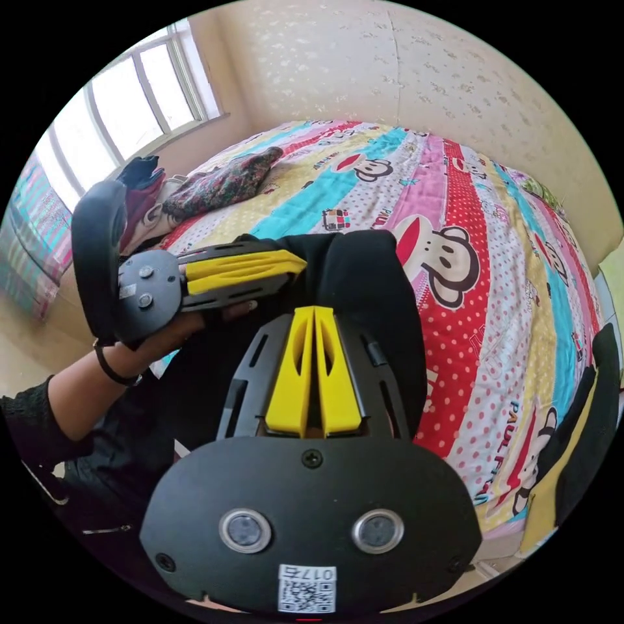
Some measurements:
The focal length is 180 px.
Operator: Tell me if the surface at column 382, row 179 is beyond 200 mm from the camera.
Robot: Yes
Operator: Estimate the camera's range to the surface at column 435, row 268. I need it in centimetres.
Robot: 24.5 cm
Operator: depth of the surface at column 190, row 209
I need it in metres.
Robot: 0.402 m
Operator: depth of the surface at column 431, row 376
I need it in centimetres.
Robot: 17.6 cm
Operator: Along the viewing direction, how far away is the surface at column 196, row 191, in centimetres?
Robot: 39.5 cm
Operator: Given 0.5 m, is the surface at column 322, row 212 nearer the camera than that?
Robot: Yes
